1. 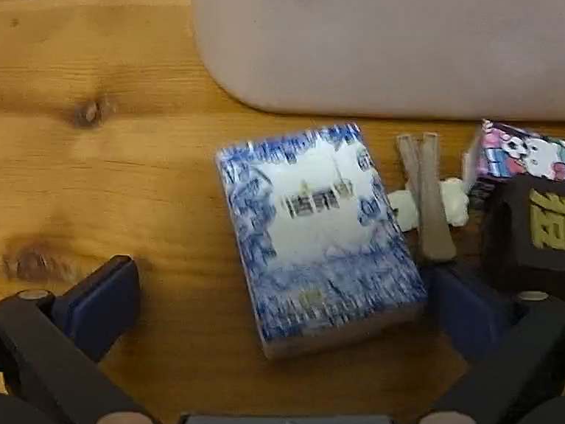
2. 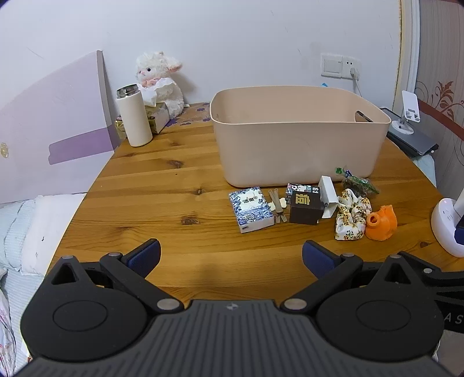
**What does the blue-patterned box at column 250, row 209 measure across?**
roughly 49 mm

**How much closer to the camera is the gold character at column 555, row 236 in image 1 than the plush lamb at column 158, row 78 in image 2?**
435 mm

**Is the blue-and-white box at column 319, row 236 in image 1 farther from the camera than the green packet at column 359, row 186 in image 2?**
no

